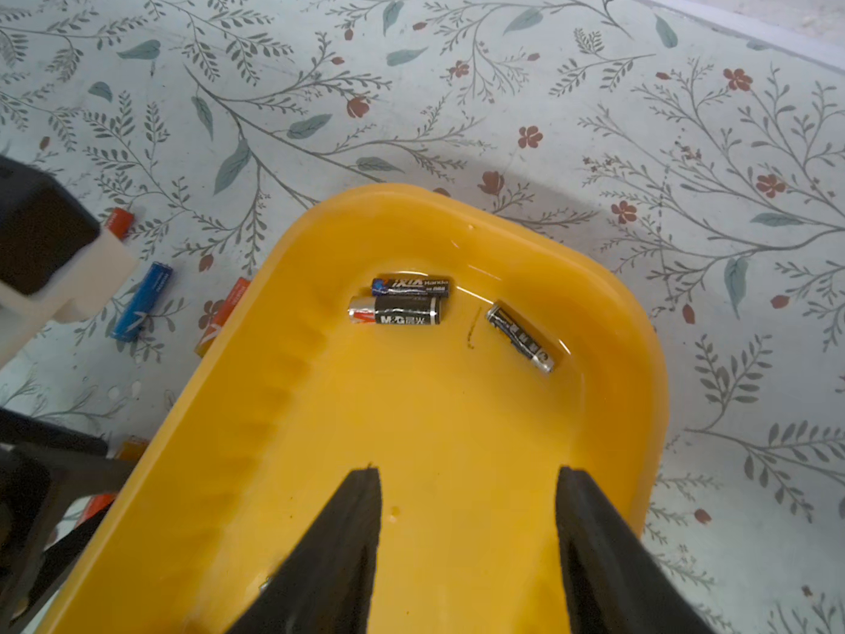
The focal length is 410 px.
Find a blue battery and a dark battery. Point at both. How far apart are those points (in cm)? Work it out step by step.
Blue battery: at (138, 310), depth ≈ 22.6 cm
Dark battery: at (417, 285), depth ≈ 22.0 cm
Gap across the image ≈ 15.7 cm
Depth gap = 22.6 − 22.0 = 0.6 cm
Distance = √(gap across the image² + depth gap²) = √(15.7² + 0.6²) = 15.7 cm
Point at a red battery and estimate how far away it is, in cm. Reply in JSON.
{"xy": [122, 219], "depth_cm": 24.8}
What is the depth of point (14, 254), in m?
0.115
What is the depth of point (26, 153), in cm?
27.4
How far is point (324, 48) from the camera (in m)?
0.298
